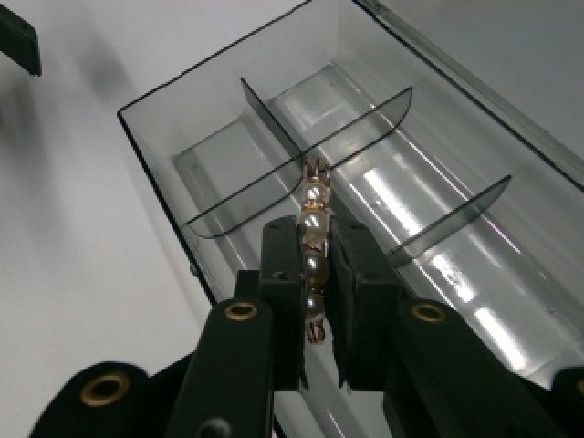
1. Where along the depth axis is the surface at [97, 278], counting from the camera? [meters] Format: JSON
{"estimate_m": 0.195}
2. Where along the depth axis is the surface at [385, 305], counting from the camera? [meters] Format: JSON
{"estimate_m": 0.072}
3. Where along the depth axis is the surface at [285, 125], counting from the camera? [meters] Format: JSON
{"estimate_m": 0.215}
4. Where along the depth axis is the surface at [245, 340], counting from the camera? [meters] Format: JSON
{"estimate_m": 0.061}
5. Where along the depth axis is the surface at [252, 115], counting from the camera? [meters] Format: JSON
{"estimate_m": 0.221}
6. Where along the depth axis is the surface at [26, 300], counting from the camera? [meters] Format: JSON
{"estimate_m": 0.196}
